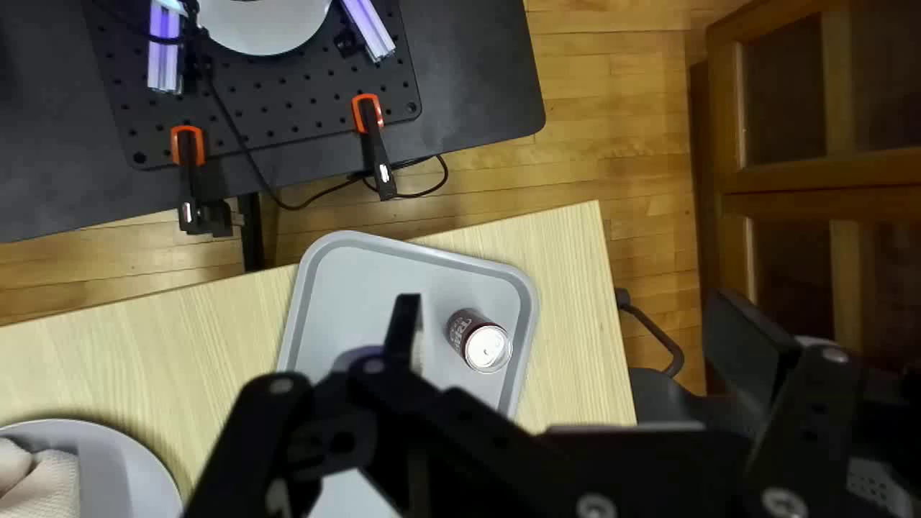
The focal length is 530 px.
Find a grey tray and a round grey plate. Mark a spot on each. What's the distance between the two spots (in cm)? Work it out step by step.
Grey tray: at (363, 268), depth ≈ 64.2 cm
Round grey plate: at (129, 490), depth ≈ 59.5 cm
Offset in the image plane ≈ 35.7 cm
Depth offset = 64.2 − 59.5 = 4.7 cm
Total distance = √(offset in the image plane² + depth offset²) = √(35.7² + 4.7²) = 36.0 cm
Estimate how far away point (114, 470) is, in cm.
59.0
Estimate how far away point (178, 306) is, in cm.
59.8
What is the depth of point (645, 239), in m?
1.523
